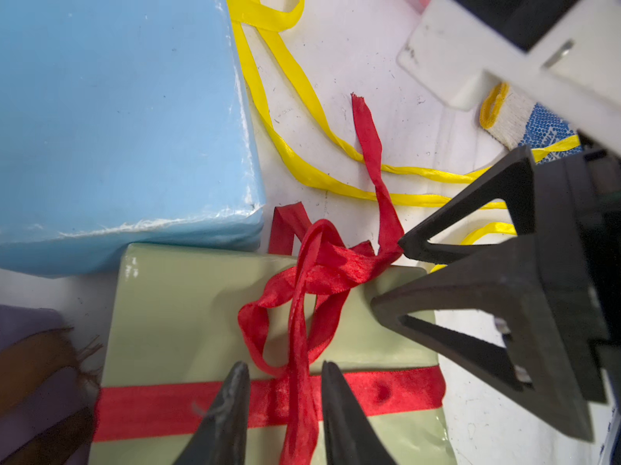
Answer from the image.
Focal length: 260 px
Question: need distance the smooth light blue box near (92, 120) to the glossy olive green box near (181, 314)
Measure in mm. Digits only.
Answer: 96

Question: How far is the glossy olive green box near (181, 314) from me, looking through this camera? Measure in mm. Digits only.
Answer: 123

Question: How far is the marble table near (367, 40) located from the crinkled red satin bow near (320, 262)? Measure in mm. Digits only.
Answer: 253

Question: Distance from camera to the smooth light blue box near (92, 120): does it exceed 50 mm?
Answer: yep

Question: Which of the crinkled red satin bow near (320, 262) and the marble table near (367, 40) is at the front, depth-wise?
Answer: crinkled red satin bow

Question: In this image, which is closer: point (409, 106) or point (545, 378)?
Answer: point (545, 378)

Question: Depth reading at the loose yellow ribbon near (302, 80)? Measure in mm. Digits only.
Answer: 239

